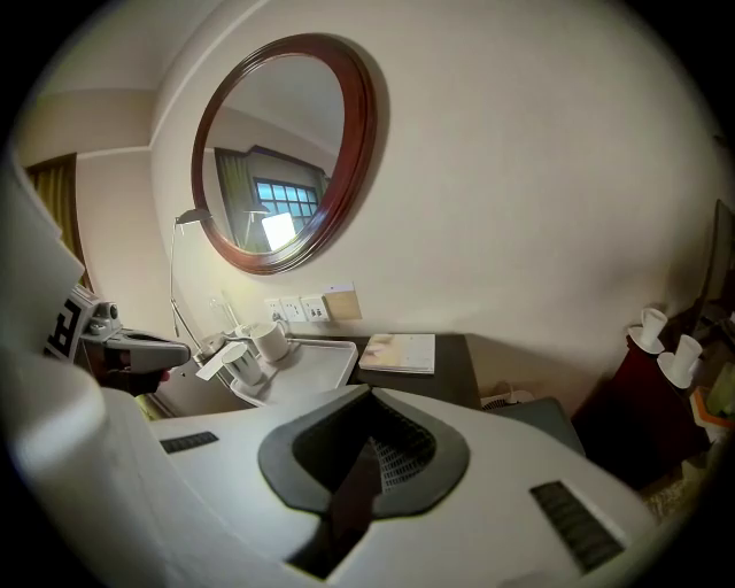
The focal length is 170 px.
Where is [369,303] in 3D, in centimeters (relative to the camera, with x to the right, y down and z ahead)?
(0.0, 1.7, 47.8)

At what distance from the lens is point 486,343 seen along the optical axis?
0.419 meters

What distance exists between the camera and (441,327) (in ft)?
1.448

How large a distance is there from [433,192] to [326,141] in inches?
10.78

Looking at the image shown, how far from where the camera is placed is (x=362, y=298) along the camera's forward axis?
47.7cm

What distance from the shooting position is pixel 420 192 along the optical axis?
0.325m

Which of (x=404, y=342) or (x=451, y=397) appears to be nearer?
(x=451, y=397)

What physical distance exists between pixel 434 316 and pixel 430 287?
0.266ft

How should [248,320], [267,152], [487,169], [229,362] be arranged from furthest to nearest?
[248,320] → [267,152] → [229,362] → [487,169]

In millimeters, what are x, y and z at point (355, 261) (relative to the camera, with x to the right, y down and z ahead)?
(-35, -93, 437)

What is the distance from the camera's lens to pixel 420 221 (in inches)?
13.83

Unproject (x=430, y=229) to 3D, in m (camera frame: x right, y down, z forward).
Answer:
(0.133, -0.150, 0.353)

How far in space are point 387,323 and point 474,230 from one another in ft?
1.057

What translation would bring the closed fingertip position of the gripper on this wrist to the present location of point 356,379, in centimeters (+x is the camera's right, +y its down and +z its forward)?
(-2.1, 13.3, 26.3)

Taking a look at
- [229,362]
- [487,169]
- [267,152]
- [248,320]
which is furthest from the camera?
[248,320]

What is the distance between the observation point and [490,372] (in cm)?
45.0

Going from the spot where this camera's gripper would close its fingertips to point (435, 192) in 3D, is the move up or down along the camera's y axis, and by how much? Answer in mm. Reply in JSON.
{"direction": "up", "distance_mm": 273}

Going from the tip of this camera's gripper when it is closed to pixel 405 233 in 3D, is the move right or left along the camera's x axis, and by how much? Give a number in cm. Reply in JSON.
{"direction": "right", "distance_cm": 9.0}

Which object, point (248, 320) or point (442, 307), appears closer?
point (442, 307)

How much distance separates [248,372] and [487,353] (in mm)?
638

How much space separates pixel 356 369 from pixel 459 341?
0.267 metres

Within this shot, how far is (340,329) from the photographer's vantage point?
54.8 centimetres

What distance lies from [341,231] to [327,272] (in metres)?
0.123

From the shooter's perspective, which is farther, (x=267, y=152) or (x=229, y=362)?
(x=267, y=152)

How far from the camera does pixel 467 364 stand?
0.334 meters

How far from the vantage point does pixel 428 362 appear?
0.352 m

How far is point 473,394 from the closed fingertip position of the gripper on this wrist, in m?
0.288
